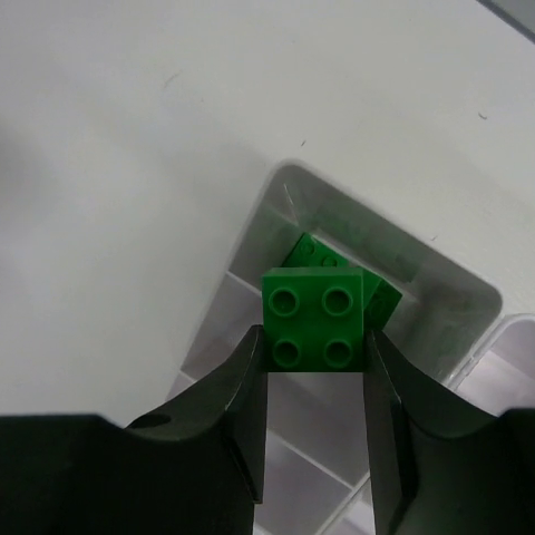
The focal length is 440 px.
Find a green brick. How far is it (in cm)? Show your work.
Pixel: (313, 307)
Edge pixels: (263, 319), (362, 319)
Span in pixels = 362 - 263 = 99 px
Physical span ≈ 3.0 cm
Depth = focal length × physical span / span in pixels = 440 × 3.0 / 99 = 13.3 cm
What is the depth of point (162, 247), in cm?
28.9
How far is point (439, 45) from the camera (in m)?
0.29
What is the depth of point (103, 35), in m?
0.30
